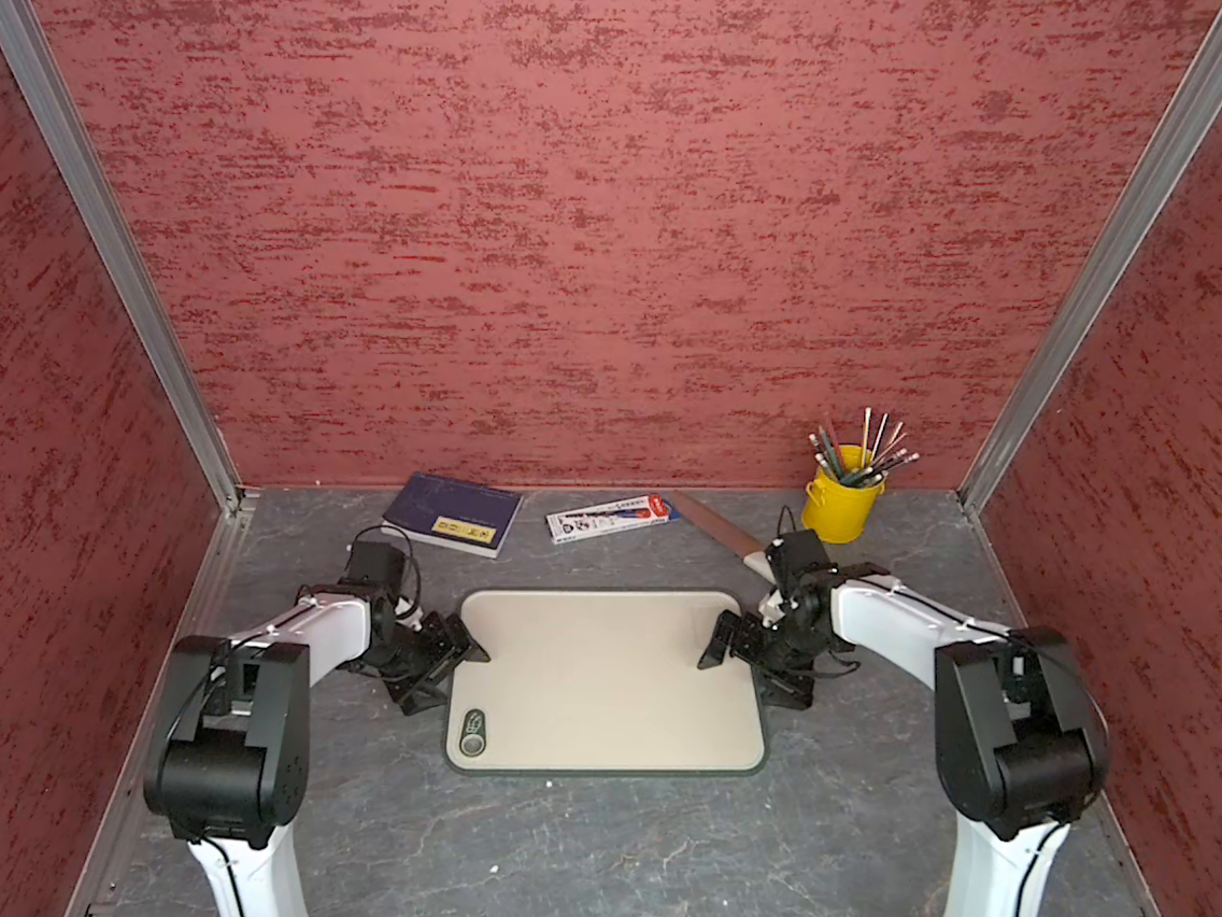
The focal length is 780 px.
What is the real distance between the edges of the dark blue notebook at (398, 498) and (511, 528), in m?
0.186
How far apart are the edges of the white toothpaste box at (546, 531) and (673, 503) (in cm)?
20.5
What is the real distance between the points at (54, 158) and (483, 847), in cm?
89.2
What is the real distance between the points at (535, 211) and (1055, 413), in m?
0.761
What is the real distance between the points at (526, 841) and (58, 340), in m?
0.760
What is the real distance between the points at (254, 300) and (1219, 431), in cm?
112.4
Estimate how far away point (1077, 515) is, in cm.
103.3
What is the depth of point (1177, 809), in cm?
86.5
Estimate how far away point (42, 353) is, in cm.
83.1
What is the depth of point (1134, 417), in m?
0.931
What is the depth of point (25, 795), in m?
0.805
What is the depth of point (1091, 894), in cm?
85.3
